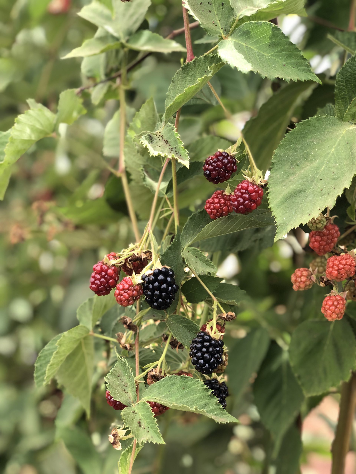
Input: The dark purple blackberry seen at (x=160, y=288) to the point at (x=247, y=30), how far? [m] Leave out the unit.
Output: 0.154
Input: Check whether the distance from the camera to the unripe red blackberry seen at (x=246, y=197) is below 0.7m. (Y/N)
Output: Y
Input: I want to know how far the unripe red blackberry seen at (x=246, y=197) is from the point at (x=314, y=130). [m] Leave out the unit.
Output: 0.055
